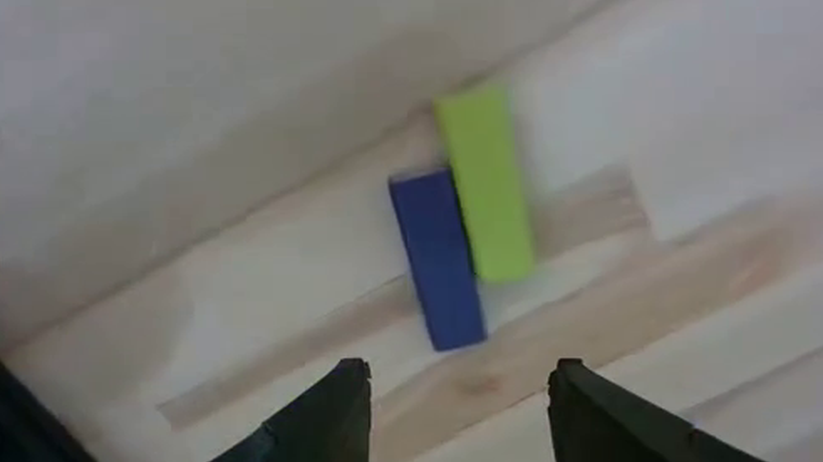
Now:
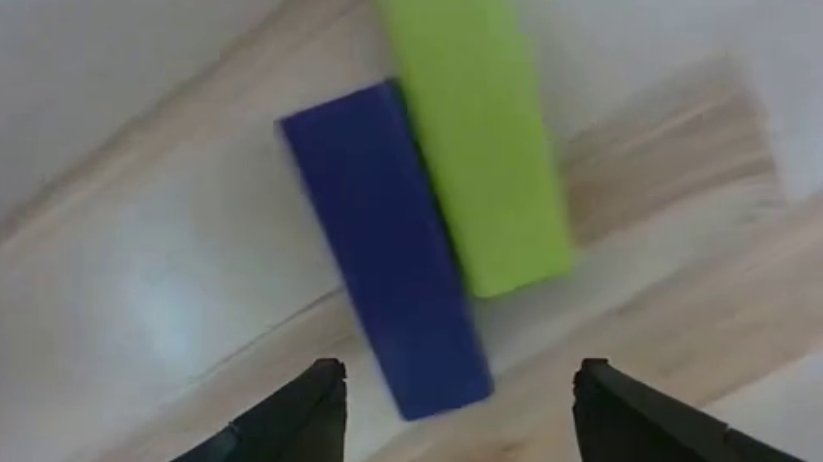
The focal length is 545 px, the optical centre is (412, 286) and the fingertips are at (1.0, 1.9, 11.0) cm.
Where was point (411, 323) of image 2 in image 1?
[444, 296]
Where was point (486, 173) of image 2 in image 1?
[490, 216]
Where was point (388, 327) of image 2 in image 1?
[432, 297]
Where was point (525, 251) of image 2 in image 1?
[508, 259]
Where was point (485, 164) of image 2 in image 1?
[490, 212]
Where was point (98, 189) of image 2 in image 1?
[277, 212]
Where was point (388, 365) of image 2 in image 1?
[430, 318]
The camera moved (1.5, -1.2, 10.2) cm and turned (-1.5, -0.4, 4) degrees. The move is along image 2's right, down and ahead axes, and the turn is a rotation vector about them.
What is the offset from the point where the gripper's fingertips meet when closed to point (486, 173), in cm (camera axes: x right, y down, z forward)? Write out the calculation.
In image 1: (490, 216)
Lens distortion: small, but there's too little parallax to triangulate reliably
Estimated depth ≈ 10.8 cm
Right of the camera = (x − centre x) × depth ÷ focal length = (486 − 412) × 10.8 ÷ 545 = 1.5 cm
Down from the camera = (y − centre y) × depth ÷ focal length = (173 − 286) × 10.8 ÷ 545 = -2.2 cm
Offset = (right, down, depth) − fingertips = (1.5, -2.2, 10.8) − (1.0, 1.9, 11.0) = (0.5, -4.1, -0.2) cm
Would closing now pinch that exact spot? no
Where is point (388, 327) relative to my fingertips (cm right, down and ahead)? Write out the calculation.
In image 1: (432, 297)
Lens distortion: small
Without the rotation = (432, 297) rotated by (1.5, 0.4, -4) degrees = (436, 281)
Disparity in x = 436 − 388 = 48 px
Pixels from centre = 436 − 412 = 24 px
Depth = (focal length × move right − pixels from centre × move ahead) ÷ disparity = (545 × 1.5 − 24 × 10.2) ÷ 48 = (817.5 − 244.8) ÷ 48 = 572.7 ÷ 48 = 11.9 cm
Right of the camera = (x − centre x) × depth ÷ focal length = (388 − 412) × 11.9 ÷ 545 = -0.5 cm
Down from the camera = (y − centre y) × depth ÷ focal length = (327 − 286) × 11.9 ÷ 545 = 0.9 cm
Offset = (right, down, depth) − fingertips = (-0.5, 0.9, 11.9) − (1.0, 1.9, 11.0) = (-1.5, -1.0, 0.9) cm
Would closing now pinch that exact spot? maybe
